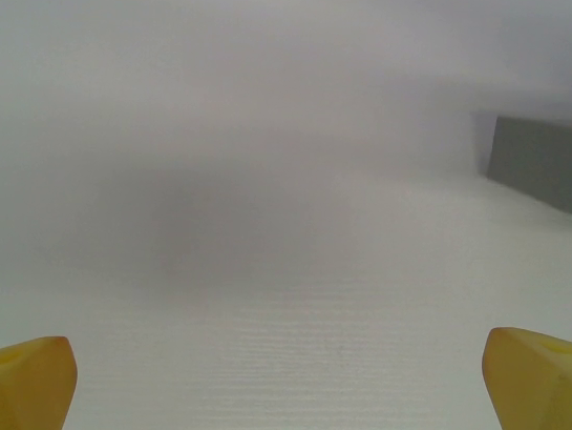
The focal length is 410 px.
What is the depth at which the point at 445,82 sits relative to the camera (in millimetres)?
291

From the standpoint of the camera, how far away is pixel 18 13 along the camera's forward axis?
22.8cm

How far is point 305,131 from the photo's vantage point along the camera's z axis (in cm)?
25.5

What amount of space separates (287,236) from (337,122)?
0.268 ft

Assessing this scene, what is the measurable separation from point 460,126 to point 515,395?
0.768 feet

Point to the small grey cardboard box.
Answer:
(549, 167)

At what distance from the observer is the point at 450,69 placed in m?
0.29

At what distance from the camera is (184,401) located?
0.20m

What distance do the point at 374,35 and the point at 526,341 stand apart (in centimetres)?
25.3

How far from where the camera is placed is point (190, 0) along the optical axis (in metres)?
0.26

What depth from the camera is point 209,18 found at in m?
0.26

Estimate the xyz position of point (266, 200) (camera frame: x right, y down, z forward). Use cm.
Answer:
(-1.2, -0.9, 23.9)

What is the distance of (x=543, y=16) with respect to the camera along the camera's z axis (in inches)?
13.05

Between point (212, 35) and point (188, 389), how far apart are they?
208 mm

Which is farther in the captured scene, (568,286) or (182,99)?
(568,286)

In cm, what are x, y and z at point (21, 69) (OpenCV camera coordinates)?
(-15.0, -8.2, 22.1)

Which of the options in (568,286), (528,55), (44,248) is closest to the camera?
(44,248)

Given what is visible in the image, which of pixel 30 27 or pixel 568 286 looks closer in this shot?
pixel 30 27
